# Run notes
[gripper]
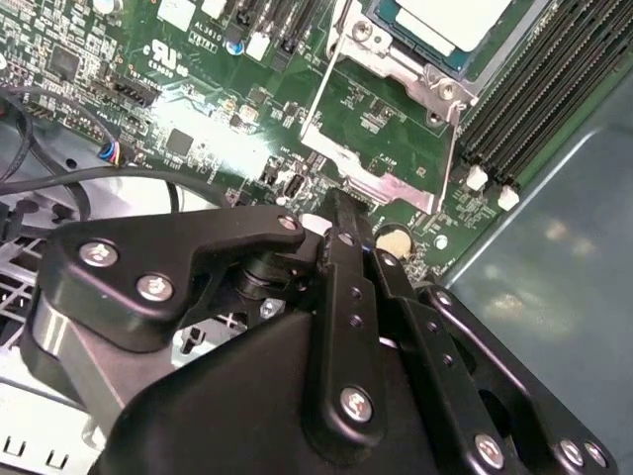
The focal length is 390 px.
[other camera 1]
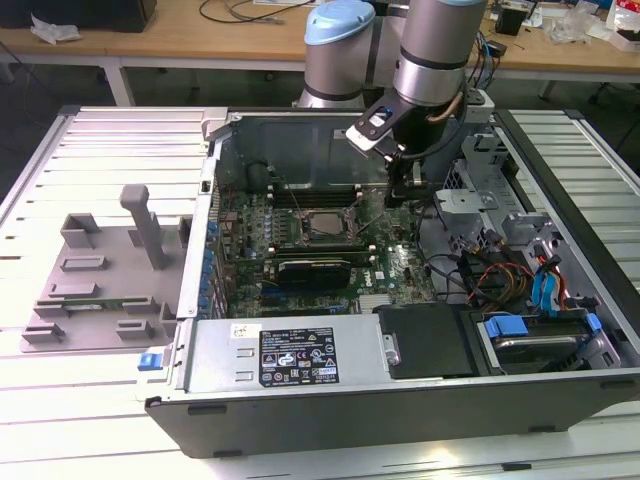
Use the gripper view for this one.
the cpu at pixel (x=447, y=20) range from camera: 16.1 cm
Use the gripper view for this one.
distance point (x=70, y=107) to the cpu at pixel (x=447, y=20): 17.6 cm
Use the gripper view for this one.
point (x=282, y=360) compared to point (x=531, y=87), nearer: point (x=282, y=360)
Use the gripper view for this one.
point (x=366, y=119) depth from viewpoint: 18.9 cm
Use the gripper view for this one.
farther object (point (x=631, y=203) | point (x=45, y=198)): point (x=45, y=198)
